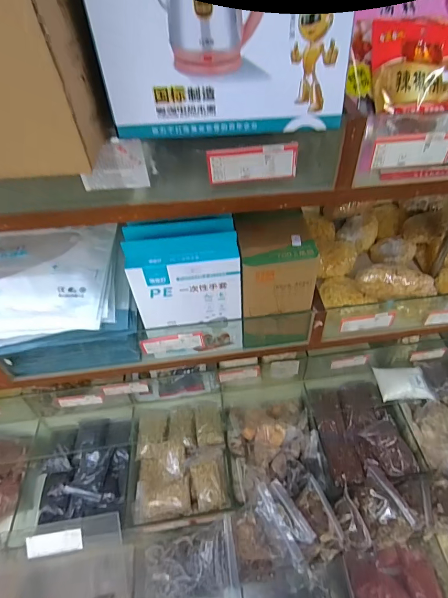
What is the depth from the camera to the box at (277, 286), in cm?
57.3
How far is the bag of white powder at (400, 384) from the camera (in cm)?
84.1
